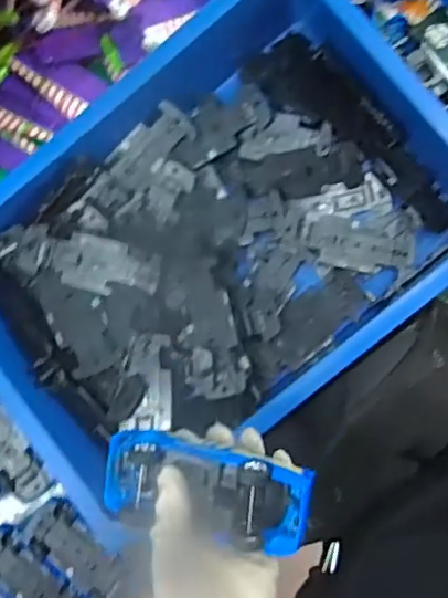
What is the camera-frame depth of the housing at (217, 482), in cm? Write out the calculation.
Edges: (106, 466), (309, 516)
True size across the view ≈ 13.2 cm
Size in pixels = √((309 - 106)² + (516 - 466)²) = 209 px
Focal length ≈ 630 px
Depth = focal length · true size / size in pixels = 630 · 13.2 / 209 = 39.8 cm
